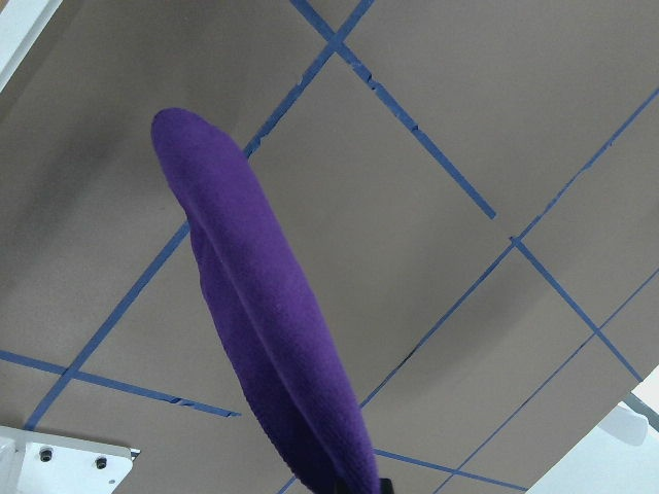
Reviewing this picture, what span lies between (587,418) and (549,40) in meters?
0.990

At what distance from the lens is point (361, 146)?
476 millimetres

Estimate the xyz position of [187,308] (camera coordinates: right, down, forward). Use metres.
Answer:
(-0.144, 0.059, 0.487)

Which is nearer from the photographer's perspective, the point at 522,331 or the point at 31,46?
the point at 31,46

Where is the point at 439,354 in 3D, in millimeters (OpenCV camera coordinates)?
(166, 160, 730)

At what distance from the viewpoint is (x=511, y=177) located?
59.3 centimetres

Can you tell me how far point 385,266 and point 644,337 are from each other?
31.21 inches

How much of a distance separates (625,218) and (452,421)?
1.471ft

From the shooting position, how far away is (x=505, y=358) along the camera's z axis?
82.7cm

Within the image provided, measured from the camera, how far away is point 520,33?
0.487 m

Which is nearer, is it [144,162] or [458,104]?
[144,162]

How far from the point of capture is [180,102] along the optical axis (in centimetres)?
38.1

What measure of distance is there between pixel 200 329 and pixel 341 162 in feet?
0.754

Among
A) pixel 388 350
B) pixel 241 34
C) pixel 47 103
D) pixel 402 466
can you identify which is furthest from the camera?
pixel 402 466

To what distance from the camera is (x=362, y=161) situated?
485 mm

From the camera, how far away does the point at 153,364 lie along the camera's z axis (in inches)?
19.91

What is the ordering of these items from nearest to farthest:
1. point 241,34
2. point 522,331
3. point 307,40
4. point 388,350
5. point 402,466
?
point 241,34 → point 307,40 → point 388,350 → point 522,331 → point 402,466

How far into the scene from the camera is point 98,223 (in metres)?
0.402

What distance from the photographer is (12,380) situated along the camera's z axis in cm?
44.3

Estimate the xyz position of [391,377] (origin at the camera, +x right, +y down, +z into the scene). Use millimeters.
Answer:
(91, 188, 707)

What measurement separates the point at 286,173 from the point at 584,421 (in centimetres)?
108.0

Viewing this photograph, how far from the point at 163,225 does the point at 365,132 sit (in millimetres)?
210

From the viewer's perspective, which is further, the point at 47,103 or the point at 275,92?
the point at 275,92
